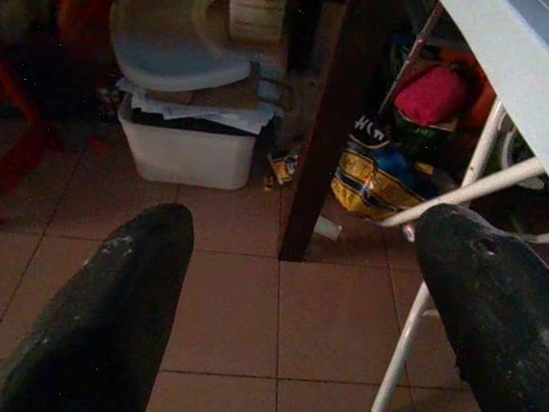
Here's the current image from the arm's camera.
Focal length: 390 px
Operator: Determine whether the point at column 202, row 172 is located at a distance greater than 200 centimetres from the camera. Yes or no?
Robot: no
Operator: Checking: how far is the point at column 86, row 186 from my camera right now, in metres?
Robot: 1.031
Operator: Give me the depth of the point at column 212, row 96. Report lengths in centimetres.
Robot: 87.1
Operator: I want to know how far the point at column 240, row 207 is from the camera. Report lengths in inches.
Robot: 40.4
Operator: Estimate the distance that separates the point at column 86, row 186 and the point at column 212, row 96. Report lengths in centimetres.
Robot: 43.4
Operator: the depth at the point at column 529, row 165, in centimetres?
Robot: 43.8
